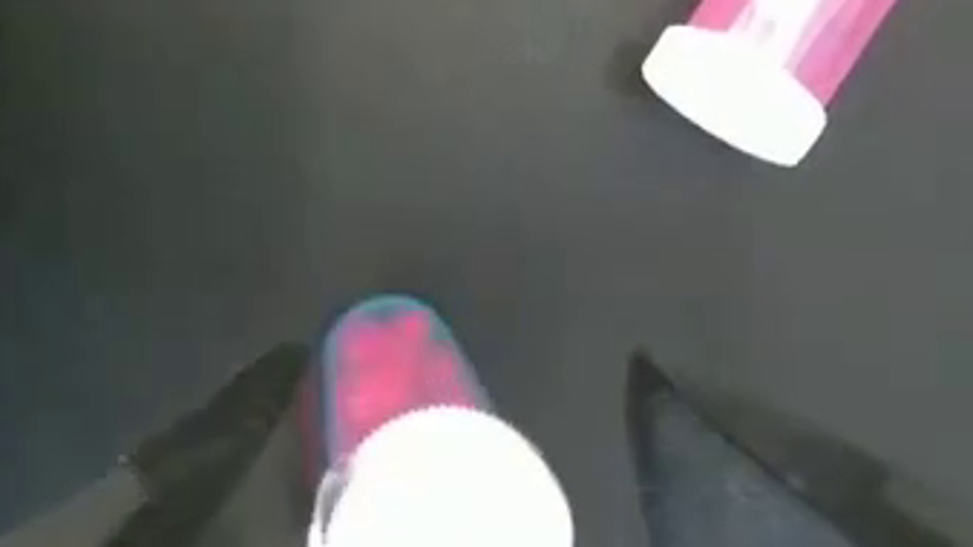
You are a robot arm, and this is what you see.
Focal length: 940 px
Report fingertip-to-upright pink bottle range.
0.021 meters.
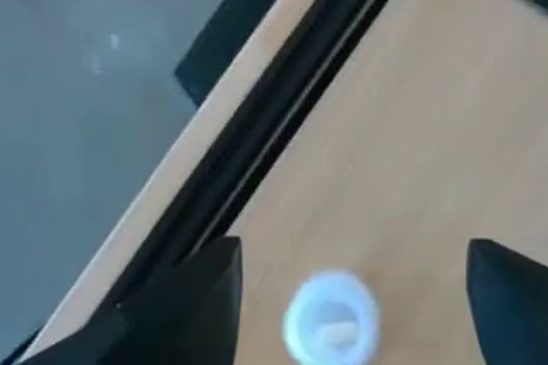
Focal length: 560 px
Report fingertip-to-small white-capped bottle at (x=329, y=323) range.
0.083 meters.
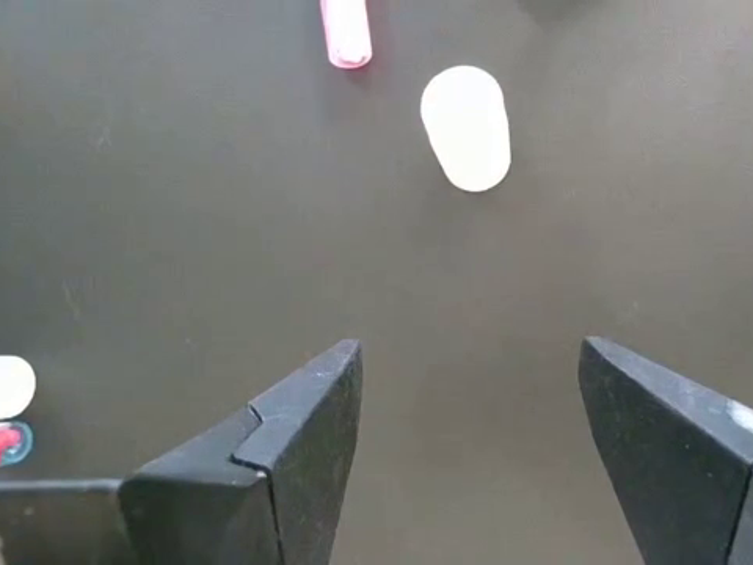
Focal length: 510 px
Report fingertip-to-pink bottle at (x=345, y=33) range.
0.214 meters.
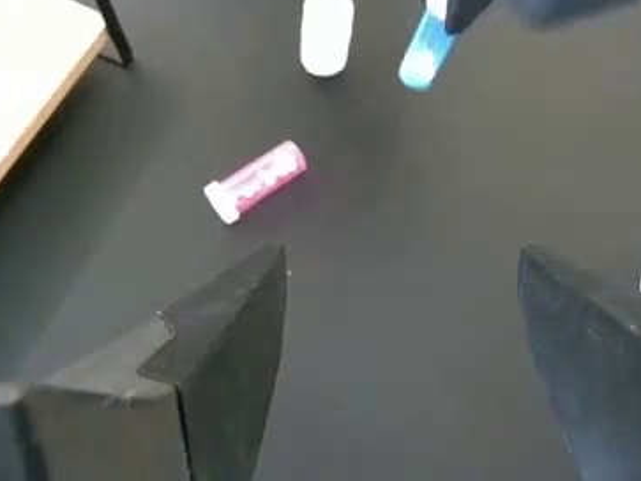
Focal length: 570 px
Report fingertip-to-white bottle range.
0.282 meters.
